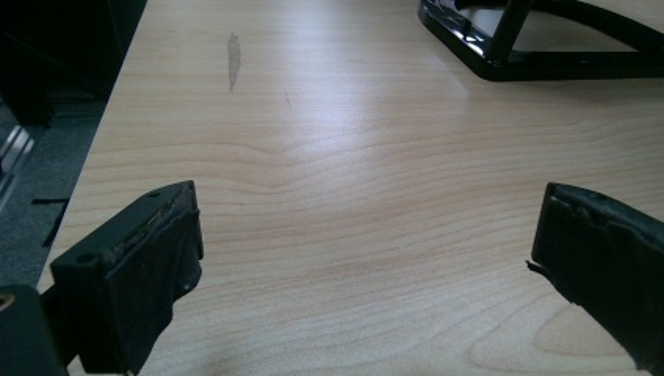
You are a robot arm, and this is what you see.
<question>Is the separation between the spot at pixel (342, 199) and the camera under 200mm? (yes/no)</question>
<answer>yes</answer>
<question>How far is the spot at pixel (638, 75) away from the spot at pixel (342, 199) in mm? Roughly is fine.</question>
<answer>329mm</answer>
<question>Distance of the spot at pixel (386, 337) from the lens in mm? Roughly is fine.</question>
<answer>120mm</answer>
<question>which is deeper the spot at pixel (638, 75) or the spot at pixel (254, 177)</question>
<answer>the spot at pixel (638, 75)</answer>
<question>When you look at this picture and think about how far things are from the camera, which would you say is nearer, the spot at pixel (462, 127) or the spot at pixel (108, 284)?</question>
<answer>the spot at pixel (108, 284)</answer>
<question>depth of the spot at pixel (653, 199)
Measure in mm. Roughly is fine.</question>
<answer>191mm</answer>
